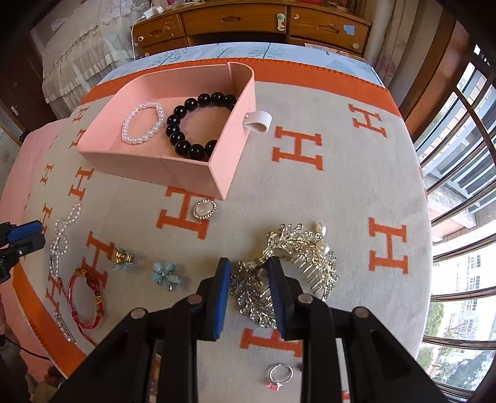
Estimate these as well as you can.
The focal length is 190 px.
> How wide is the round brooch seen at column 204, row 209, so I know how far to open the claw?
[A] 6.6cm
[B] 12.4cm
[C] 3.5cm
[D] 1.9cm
[D] 1.9cm
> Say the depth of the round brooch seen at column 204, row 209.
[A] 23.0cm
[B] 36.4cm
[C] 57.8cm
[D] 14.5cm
[D] 14.5cm
